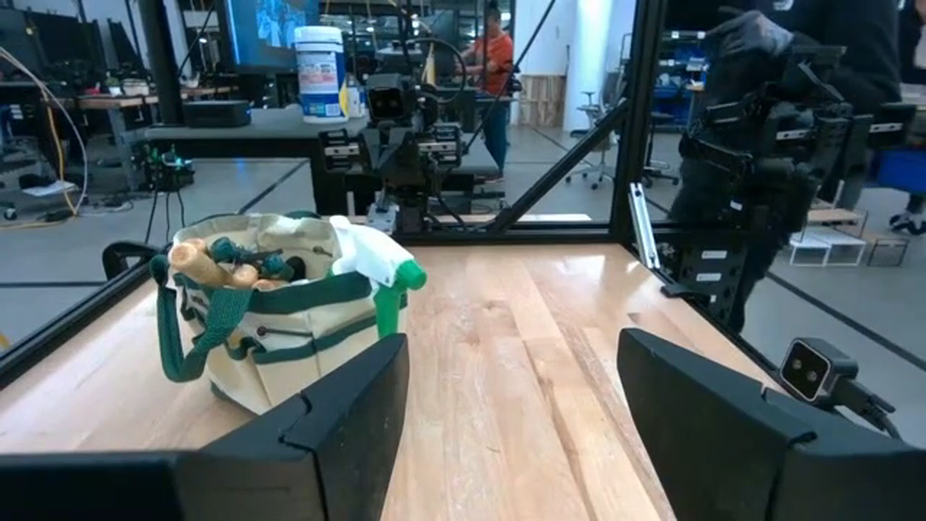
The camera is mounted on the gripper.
To center on the wooden handle seen at (x=191, y=261), the arm must translate left.
For the fingertips to be even with the wooden handle seen at (x=191, y=261), the arm must advance 7.2 inches.
